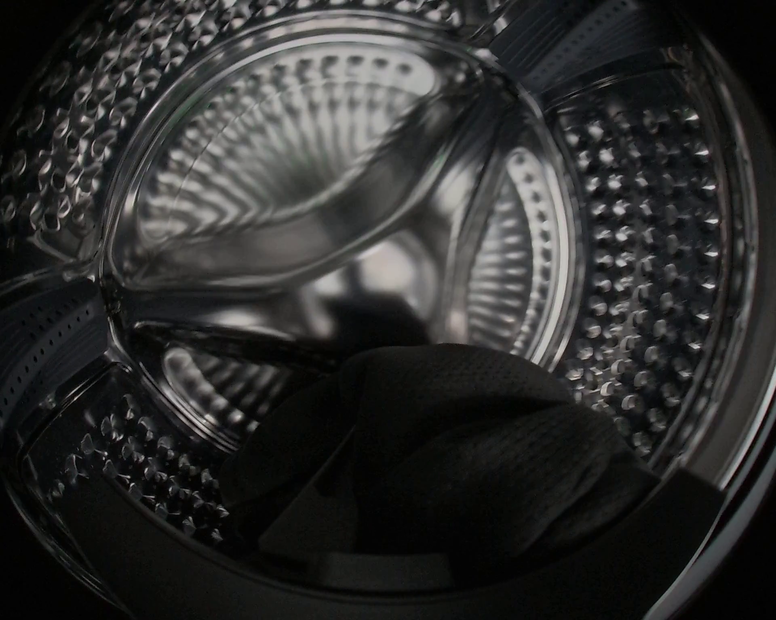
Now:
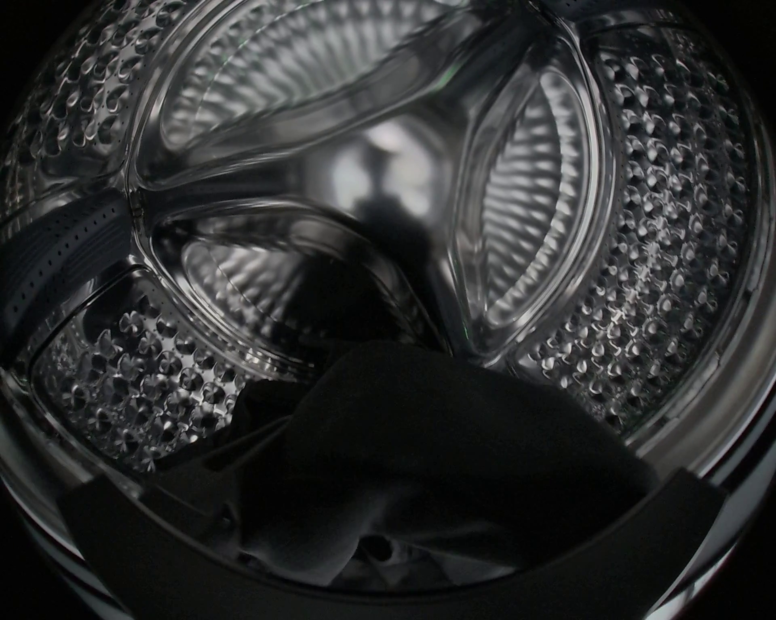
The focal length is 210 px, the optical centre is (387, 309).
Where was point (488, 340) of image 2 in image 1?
hidden
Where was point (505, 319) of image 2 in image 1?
hidden
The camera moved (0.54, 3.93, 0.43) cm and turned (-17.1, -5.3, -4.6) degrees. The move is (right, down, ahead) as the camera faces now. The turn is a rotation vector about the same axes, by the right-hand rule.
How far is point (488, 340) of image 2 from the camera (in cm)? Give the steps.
In image 1: hidden, so can't triangulate
Depth by eye ≈ 25.1 cm
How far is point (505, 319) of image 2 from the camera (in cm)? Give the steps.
In image 1: hidden, so can't triangulate
Depth by eye ≈ 23.9 cm
